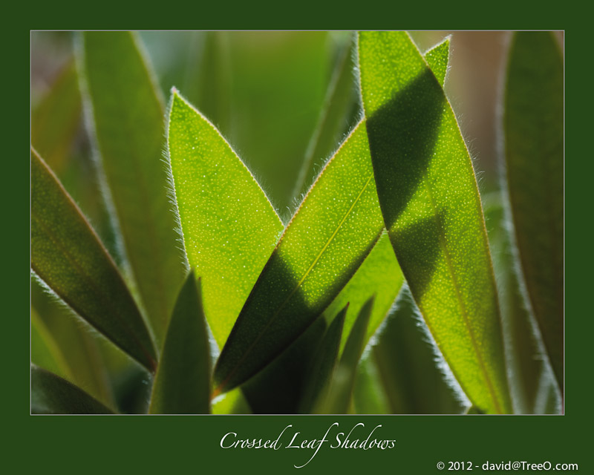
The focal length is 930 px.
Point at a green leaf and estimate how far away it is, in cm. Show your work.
Position in the image: (433, 213)
Edge pixels: (382, 32), (492, 412)
Span in the image = √((492 - 382)² + (412 - 32)²) = 396 px
Actual span ≈ 6.5 cm
Depth = focal length · actual span / span in the image = 930 · 6.5 / 396 = 15.3 cm
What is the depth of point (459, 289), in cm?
16.0
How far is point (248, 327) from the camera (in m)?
0.156
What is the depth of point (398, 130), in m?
0.149
